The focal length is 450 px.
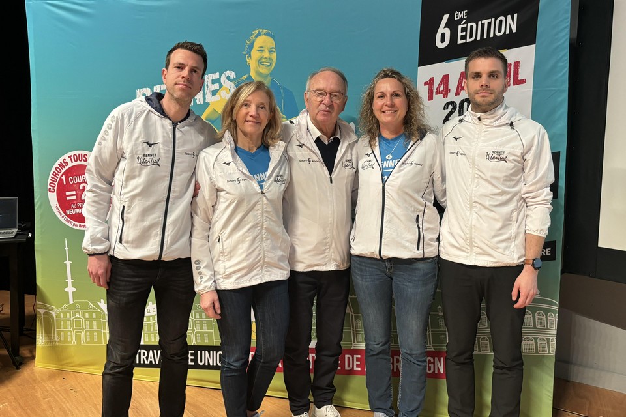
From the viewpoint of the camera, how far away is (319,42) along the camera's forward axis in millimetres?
2549

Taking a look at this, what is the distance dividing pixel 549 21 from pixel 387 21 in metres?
0.82

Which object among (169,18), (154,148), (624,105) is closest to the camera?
(154,148)

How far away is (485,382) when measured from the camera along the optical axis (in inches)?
96.5

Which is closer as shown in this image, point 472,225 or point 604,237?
point 472,225

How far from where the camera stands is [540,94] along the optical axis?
230 cm

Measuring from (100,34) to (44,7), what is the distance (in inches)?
16.5

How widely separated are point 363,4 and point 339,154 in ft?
3.16

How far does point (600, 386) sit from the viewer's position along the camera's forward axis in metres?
2.73

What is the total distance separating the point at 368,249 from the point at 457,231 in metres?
0.41

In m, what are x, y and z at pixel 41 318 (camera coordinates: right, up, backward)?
(-1.81, -0.73, -2.98)

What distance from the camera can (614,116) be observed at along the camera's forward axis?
7.54 ft

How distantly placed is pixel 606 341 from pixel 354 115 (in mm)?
2063

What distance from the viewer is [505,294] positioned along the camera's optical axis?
6.40 ft

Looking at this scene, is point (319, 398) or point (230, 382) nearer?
point (230, 382)

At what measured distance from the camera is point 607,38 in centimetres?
230

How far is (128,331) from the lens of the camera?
6.14 feet

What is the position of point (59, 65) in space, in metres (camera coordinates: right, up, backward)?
(-1.60, 0.90, -2.81)

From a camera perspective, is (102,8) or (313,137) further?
(102,8)

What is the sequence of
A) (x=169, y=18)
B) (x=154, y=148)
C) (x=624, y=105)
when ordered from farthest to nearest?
(x=169, y=18) > (x=624, y=105) > (x=154, y=148)

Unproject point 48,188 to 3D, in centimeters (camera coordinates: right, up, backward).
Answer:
(-171, 13, -288)

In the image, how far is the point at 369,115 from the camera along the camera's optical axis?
7.23ft

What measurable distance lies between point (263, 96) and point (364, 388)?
5.78 feet
